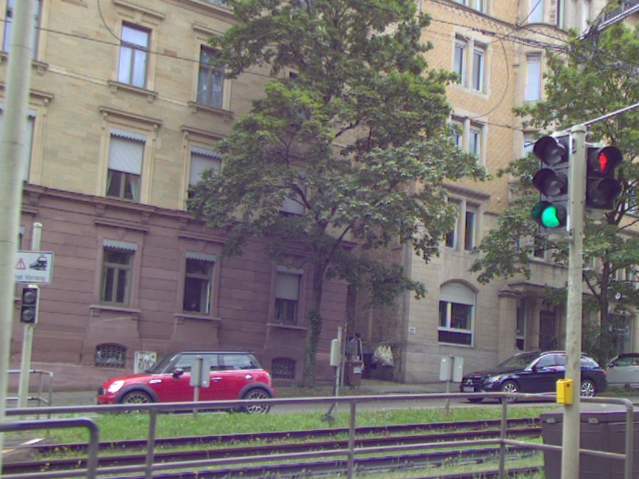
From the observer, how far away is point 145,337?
22.8 m

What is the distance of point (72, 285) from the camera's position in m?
21.8

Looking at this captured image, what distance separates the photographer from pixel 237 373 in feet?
48.4

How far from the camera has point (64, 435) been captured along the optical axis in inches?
418

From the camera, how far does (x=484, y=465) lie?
8795 millimetres

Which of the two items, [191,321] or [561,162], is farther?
[191,321]

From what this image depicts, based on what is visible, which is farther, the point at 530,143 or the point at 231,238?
the point at 231,238

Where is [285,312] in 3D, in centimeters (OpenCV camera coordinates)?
(-121, 252, 2611)

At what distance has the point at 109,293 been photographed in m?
27.5

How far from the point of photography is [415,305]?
1129 inches

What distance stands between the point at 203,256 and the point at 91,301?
408cm

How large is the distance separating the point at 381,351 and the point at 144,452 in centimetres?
2039

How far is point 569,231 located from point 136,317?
18.4 metres

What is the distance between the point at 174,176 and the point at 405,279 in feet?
26.9

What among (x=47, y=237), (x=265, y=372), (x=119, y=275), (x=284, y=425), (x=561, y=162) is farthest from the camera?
(x=119, y=275)

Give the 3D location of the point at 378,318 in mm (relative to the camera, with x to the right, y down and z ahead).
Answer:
(2442, 3182, 30167)

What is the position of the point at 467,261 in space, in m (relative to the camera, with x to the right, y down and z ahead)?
(5.45, 0.79, 26.91)

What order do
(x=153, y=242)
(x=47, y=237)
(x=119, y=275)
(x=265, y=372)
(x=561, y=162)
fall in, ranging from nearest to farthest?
(x=561, y=162)
(x=265, y=372)
(x=47, y=237)
(x=153, y=242)
(x=119, y=275)

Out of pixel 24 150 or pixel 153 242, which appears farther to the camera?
pixel 153 242

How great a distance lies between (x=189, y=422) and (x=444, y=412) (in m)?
5.32

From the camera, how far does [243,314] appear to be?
24.8 meters

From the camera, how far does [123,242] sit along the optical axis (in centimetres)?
2285

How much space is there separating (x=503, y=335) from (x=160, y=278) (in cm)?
1498
